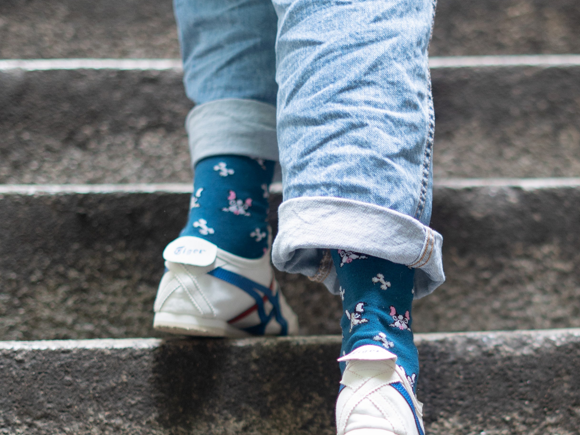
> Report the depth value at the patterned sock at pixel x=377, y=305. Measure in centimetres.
approx. 98.0 centimetres
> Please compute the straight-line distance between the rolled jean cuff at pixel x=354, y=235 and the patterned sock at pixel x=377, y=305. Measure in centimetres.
approx. 9.1 centimetres
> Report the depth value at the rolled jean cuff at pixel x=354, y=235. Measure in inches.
approx. 35.8 inches
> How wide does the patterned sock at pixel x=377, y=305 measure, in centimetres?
approx. 7.0 centimetres
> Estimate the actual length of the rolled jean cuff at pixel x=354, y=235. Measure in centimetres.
approx. 13.7 centimetres
